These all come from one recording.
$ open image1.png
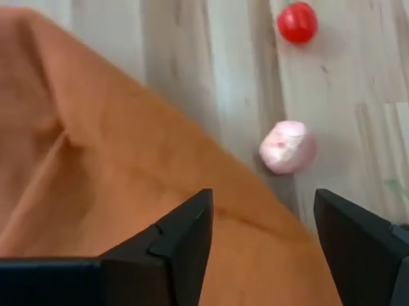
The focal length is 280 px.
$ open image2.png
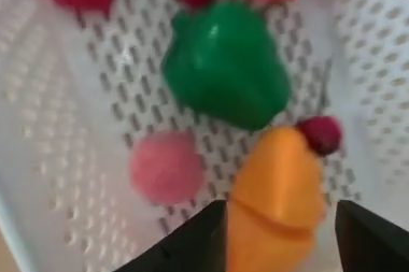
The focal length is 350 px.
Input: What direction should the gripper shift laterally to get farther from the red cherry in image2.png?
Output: left
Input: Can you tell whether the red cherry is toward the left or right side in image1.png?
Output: right
